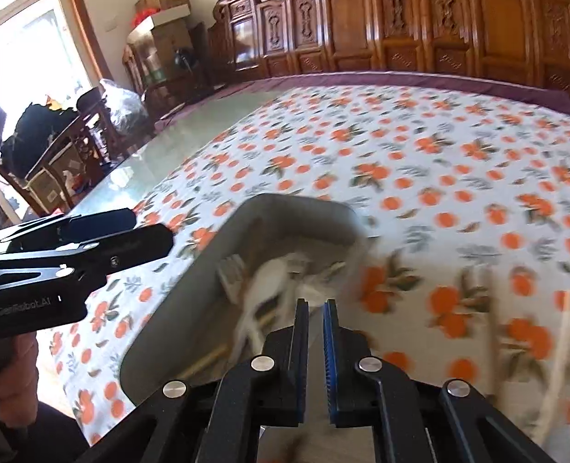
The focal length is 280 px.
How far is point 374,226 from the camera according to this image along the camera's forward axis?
26.6 cm

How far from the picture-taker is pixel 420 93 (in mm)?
497

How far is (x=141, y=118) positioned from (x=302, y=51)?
107.9 cm

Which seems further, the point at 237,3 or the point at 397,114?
the point at 237,3

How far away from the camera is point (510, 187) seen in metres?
0.243

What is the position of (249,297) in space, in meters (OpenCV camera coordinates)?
(-0.029, 0.053, 0.226)

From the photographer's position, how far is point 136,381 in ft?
0.565

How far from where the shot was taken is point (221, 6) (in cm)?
138.9

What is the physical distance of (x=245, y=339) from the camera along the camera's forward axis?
20.8 cm

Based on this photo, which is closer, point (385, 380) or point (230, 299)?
point (385, 380)

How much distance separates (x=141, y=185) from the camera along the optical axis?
540 mm

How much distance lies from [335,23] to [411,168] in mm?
1216

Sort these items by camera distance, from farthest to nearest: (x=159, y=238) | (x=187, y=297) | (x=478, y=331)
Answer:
(x=187, y=297) > (x=478, y=331) > (x=159, y=238)

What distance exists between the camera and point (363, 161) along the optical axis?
35.3 centimetres

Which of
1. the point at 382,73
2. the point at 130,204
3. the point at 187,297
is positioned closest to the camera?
the point at 187,297

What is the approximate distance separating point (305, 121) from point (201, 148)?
22.3 centimetres

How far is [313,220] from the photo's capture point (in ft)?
0.826

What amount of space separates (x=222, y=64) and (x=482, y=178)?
1886 mm

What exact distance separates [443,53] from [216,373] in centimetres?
129.2

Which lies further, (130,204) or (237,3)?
(237,3)

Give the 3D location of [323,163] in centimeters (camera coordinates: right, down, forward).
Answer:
(5.1, -9.3, 37.6)

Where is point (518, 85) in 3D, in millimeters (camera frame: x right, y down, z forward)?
(870, -578, 693)

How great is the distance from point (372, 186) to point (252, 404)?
289 mm
